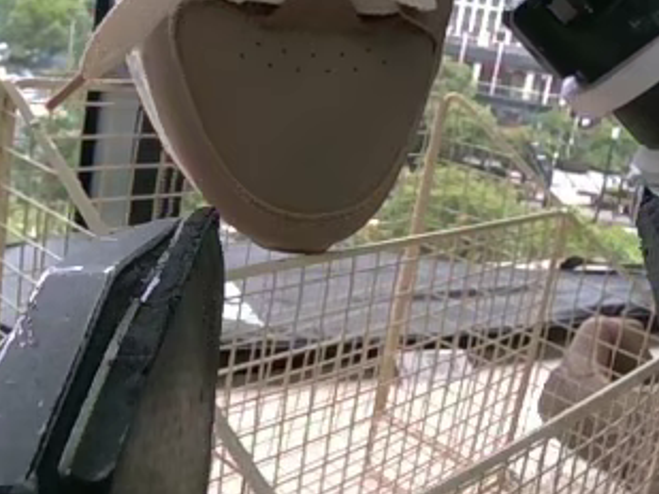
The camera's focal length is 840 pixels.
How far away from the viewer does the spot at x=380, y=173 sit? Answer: 22.9cm
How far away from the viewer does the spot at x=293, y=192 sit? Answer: 21.7cm
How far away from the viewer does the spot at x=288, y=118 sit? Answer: 21.6cm
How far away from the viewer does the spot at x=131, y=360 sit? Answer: 6.8cm
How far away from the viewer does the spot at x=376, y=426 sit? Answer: 50.1cm
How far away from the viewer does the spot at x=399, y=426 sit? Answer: 50.6cm
